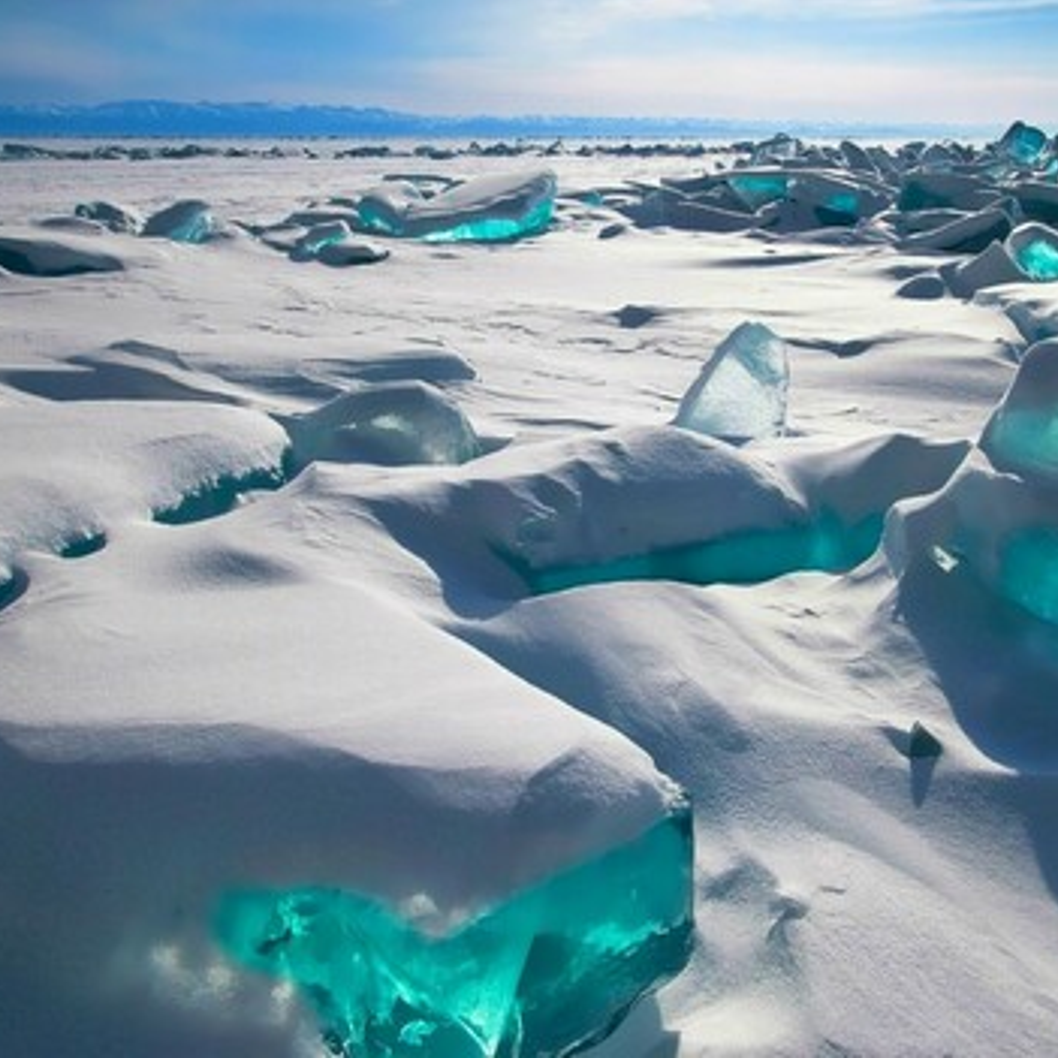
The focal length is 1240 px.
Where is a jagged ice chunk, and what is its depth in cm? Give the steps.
Pixel: (739, 387)
Edge pixels: (706, 432), (779, 336)
Size in pixels = √((779 − 706)² + (432 − 336)²) = 121 px
Physical size ≈ 35.8 cm
Distance from the camera = focal length × physical size ÷ size in pixels = 1240 × 35.8 ÷ 121 = 366.9 cm
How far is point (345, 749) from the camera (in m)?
1.739
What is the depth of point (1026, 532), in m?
2.623
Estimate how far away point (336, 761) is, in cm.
172.0
